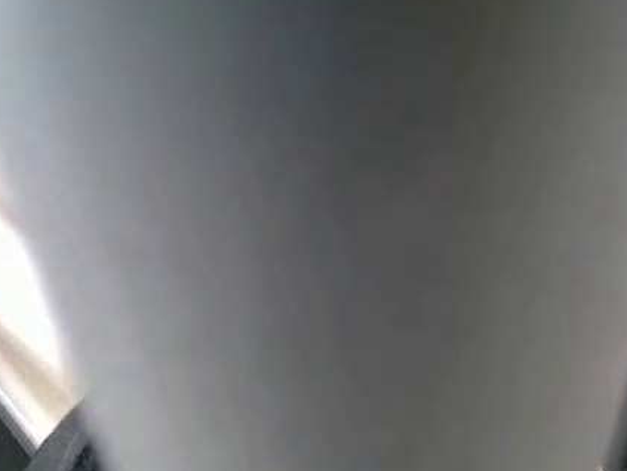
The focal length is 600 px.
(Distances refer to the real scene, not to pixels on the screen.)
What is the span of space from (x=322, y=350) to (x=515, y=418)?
19mm

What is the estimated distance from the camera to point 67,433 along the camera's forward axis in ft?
0.223

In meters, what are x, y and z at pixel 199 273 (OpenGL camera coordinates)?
(-0.009, -0.003, -0.050)

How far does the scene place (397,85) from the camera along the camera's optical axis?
0.042 metres

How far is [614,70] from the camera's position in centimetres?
4.1

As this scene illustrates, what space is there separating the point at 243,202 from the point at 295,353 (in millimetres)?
14

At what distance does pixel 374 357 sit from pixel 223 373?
0.014 metres

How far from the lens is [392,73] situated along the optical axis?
1.63 inches

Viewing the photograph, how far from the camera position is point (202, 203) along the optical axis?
4.8 centimetres

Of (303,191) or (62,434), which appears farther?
(62,434)

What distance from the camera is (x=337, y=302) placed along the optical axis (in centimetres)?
4.8

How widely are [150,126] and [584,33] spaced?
0.032m

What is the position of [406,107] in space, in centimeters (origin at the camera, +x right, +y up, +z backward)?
(0.7, 0.9, -4.2)

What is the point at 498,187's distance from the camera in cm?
4.4

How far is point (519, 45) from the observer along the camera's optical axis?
0.040 m

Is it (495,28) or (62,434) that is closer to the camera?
(495,28)

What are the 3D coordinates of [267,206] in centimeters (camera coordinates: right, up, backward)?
(-0.3, 0.2, -4.7)

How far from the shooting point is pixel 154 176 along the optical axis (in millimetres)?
48
